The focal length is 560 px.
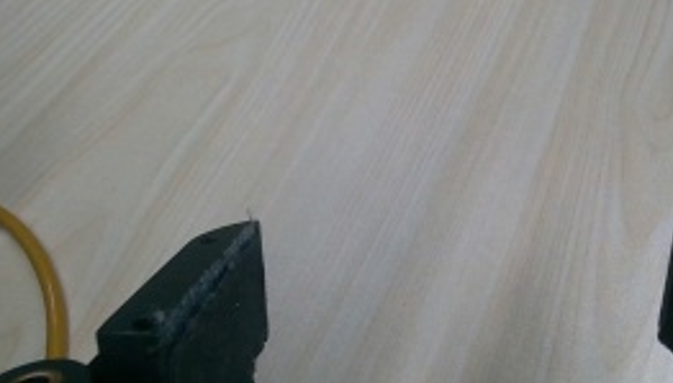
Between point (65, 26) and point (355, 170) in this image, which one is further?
point (65, 26)

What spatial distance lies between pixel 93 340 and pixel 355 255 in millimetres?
83

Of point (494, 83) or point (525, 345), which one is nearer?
point (525, 345)

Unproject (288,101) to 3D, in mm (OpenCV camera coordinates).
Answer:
(-17, -34, 218)

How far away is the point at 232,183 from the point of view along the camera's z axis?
20.1 centimetres

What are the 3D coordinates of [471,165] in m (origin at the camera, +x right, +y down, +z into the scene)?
(0.047, -0.009, 0.190)

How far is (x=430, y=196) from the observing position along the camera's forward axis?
18.6 centimetres

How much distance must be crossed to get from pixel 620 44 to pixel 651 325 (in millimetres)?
116

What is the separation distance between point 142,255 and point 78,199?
3.6cm

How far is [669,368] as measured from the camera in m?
0.143

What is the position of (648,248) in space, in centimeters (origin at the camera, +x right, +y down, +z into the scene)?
(9.8, 1.8, 16.3)

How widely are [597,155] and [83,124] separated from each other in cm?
19.0

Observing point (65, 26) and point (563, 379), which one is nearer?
point (563, 379)

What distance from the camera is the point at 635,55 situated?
0.676 ft

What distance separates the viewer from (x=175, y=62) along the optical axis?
0.783 ft

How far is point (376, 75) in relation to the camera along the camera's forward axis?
0.219 m

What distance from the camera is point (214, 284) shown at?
0.083 meters

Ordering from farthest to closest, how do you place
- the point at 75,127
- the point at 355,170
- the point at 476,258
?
the point at 75,127
the point at 355,170
the point at 476,258

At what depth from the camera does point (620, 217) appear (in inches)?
6.70

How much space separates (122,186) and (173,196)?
0.066 feet

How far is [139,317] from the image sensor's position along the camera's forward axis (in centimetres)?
7.2

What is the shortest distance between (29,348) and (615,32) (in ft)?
0.769

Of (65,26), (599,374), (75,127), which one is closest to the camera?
(599,374)
